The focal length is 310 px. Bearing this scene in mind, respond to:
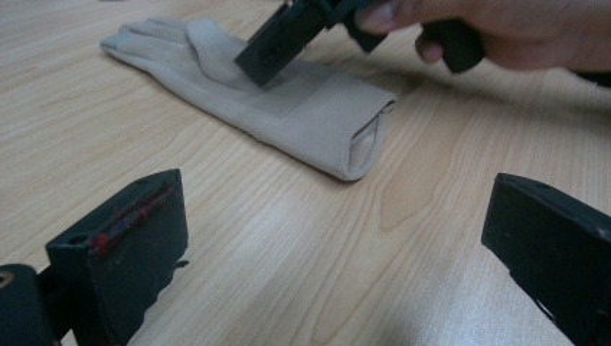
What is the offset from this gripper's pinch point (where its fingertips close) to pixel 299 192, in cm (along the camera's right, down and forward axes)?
(-1.3, 0.3, 4.5)

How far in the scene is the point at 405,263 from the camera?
0.431 feet

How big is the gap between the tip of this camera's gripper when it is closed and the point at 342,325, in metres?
0.049

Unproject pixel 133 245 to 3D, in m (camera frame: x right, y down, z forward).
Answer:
(-0.036, 0.015, 0.065)

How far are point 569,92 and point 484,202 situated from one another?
0.151m

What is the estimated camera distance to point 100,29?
0.292 m

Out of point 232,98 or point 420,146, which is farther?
point 232,98

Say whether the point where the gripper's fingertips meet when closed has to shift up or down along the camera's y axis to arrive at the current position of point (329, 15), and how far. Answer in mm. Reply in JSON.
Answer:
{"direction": "up", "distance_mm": 84}

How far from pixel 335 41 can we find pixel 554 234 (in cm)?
25.5

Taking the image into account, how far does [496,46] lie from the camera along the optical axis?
0.186 m

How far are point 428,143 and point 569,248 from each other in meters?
0.128

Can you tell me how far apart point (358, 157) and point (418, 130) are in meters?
0.052

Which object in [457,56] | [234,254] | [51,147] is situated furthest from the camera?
[457,56]

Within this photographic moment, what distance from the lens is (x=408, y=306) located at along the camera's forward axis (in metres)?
0.118

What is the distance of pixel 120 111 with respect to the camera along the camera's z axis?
0.660 feet

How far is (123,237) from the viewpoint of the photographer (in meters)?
0.062

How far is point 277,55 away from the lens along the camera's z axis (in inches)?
7.12

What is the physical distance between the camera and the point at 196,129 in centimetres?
19.1

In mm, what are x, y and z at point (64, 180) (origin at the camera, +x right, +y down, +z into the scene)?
(-123, 4, 158)

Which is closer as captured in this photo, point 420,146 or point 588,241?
point 588,241

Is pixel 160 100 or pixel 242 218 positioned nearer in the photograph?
pixel 242 218

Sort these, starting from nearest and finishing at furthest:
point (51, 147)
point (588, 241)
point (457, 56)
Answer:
point (588, 241), point (51, 147), point (457, 56)

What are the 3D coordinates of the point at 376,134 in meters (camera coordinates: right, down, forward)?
(0.043, -0.022, 0.186)

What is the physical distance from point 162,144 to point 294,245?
0.102 m

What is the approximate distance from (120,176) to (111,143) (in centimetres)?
3.0

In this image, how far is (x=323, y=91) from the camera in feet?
0.676

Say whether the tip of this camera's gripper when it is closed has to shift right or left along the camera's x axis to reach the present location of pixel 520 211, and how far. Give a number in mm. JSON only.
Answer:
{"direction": "right", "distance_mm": 43}
